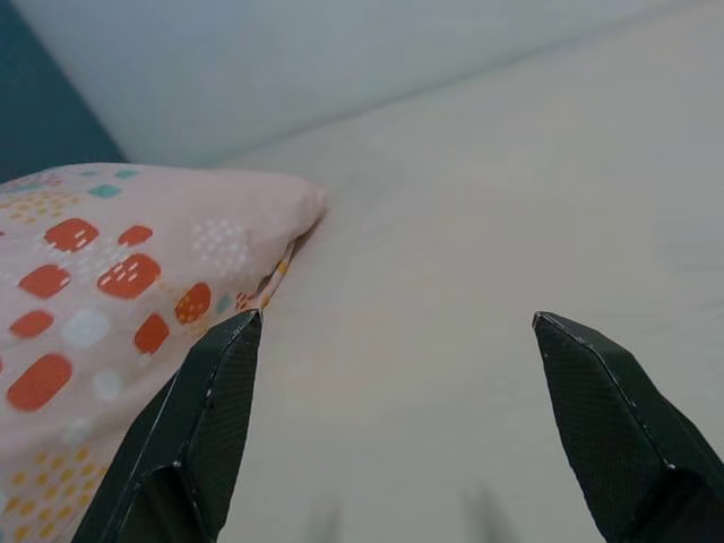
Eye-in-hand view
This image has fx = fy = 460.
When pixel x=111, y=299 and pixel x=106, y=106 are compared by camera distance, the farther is pixel x=106, y=106.
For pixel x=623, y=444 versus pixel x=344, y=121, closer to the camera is pixel x=623, y=444.
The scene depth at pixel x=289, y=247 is 51.4 centimetres.
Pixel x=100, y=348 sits 33.3 centimetres from the camera.
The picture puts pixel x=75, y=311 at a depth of 33.7 centimetres.
